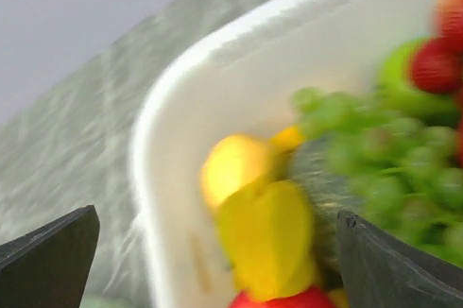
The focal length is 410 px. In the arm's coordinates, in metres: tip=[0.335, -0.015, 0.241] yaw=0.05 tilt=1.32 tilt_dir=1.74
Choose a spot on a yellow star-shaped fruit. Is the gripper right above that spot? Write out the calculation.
Yellow star-shaped fruit: pixel (265, 234)
Going straight down, the gripper lands at: (280, 259)
Gap right in the image ≈ -0.008 m
Gap up in the image ≈ 0.014 m
Image right, in the arm's axes = (cos(yaw), sin(yaw)) = (cos(0.05), sin(0.05)) = (0.999, 0.050)
Image up, in the arm's axes = (-sin(yaw), cos(yaw)) = (-0.050, 0.999)
Move = gap right × image right + gap up × image up = -0.008 × (0.999, 0.050) + 0.014 × (-0.050, 0.999) = (-0.009, 0.014) m
Target = tip + move = (0.335, -0.015) + (-0.009, 0.014) = (0.326, -0.001) m
Distance to move = √((-0.009)² + 0.014²) = 0.017 m
Lined up (within 0.02 m)? 0.017 < 0.02, so yes
